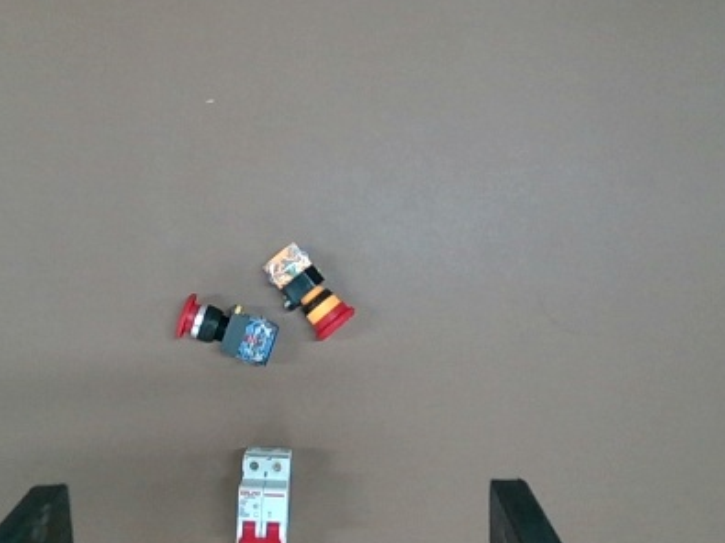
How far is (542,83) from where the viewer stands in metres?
0.605

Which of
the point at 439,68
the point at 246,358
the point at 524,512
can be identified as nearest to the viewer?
the point at 524,512

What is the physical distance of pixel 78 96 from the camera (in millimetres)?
583

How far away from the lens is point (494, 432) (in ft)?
1.963

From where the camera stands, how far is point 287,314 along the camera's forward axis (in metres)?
0.590

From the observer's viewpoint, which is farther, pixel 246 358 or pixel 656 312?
pixel 656 312

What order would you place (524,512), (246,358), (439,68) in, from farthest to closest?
(439,68) > (246,358) > (524,512)

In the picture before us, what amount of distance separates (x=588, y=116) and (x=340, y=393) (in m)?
0.314

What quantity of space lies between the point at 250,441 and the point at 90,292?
7.12 inches

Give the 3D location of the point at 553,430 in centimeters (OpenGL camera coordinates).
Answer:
(15.7, -13.1, -60.1)

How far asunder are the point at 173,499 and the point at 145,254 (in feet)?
0.667

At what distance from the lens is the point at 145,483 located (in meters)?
0.582

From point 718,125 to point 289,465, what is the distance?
0.457 meters

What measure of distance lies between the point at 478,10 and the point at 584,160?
15.7 cm

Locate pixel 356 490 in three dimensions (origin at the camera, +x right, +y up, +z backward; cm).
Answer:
(-0.5, -17.9, -59.2)

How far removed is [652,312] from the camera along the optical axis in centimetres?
60.7

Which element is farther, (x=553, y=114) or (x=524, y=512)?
(x=553, y=114)

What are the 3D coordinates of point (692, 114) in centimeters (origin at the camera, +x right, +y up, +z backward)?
(28.1, 13.4, -61.2)

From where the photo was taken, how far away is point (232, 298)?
1.929ft

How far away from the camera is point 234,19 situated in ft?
1.941

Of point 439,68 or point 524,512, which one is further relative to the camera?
point 439,68

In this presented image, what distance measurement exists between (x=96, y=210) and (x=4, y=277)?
0.095m

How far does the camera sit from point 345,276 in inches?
23.37
